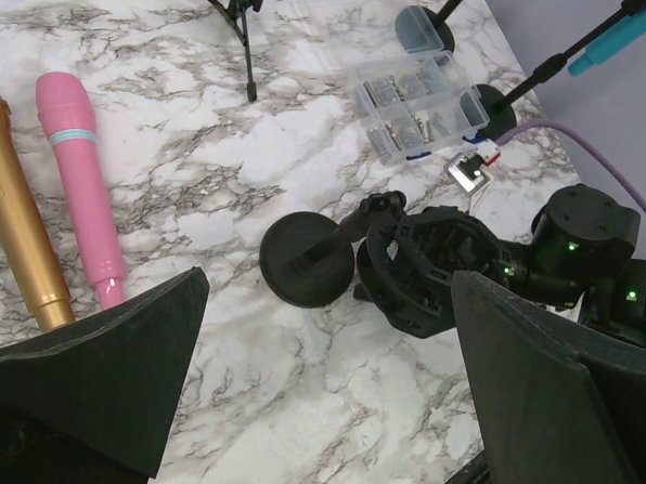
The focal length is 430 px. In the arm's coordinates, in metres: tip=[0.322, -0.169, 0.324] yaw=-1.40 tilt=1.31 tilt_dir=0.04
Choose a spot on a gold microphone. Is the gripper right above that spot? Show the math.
Gold microphone: at (33, 261)
Going straight down, the gripper lands at: (205, 362)
Error right in the image: about -0.150 m
Error up in the image: about 0.070 m
Image right, in the arm's axes = (cos(yaw), sin(yaw)) = (cos(-1.40), sin(-1.40)) = (0.170, -0.985)
Image up, in the arm's axes = (-sin(yaw), cos(yaw)) = (0.985, 0.170)
Move = error right * image right + error up * image up = -0.150 * (0.170, -0.985) + 0.070 * (0.985, 0.170) = (0.043, 0.160) m
New position = tip + move = (0.322, -0.169) + (0.043, 0.160) = (0.365, -0.009) m
Length of the move = sqrt(0.043^2 + 0.160^2) = 0.166 m
Lined up (within 0.02 m)? 0.166 >= 0.02, so no
